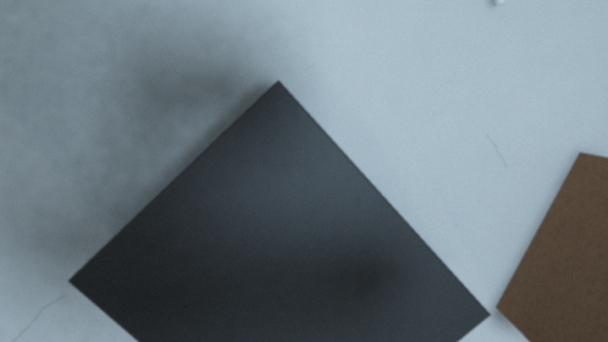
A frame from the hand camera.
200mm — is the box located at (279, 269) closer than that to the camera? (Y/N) Y.
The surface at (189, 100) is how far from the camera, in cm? 20.7
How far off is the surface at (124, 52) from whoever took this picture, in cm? 20.2
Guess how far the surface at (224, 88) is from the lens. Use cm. 20.7
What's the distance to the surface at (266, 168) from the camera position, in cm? 16.4
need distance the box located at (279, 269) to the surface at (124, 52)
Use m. 0.126
